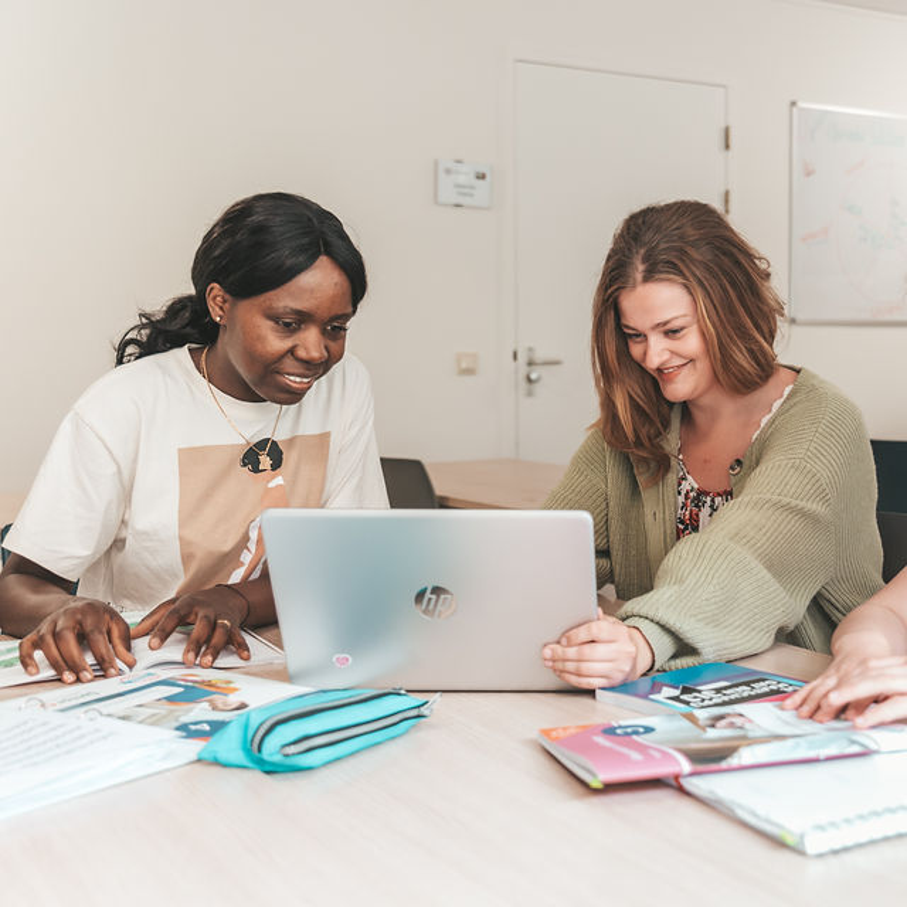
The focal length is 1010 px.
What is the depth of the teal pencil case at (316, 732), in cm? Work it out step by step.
Opposite edges: (205, 760), (424, 699)
Actual span ≈ 19.4 cm
Apparent span = sqrt((424 - 205)^2 + (760 - 699)^2) = 227 px
Depth = focal length * actual span / apparent span = 1010 * 19.4 / 227 = 86.3 cm
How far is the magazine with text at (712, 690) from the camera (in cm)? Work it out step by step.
Opposite edges: (597, 700), (790, 677)
Actual span ≈ 18.7 cm
Apparent span = sqrt((790 - 597)^2 + (700 - 677)^2) = 194 px
Depth = focal length * actual span / apparent span = 1010 * 18.7 / 194 = 97.4 cm
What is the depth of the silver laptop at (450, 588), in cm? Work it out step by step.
Opposite edges: (274, 599), (598, 601)
Actual span ≈ 31.1 cm
Apparent span = sqrt((598 - 274)^2 + (601 - 599)^2) = 324 px
Depth = focal length * actual span / apparent span = 1010 * 31.1 / 324 = 96.9 cm
